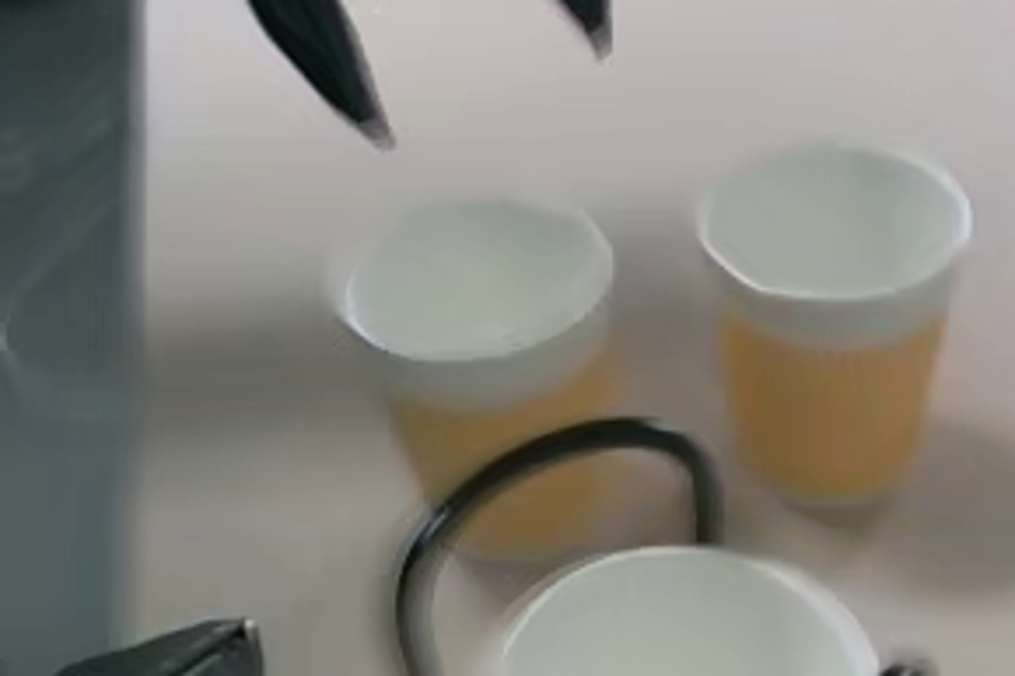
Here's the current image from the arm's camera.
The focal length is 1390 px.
Report the longest visible dimension of the tan-orange paper cup at pixel 834,239. (in cm)
10.0 centimeters
Looking at the picture, what's the actual width of the tan-orange paper cup at pixel 834,239 (cm)?
5.7 centimeters
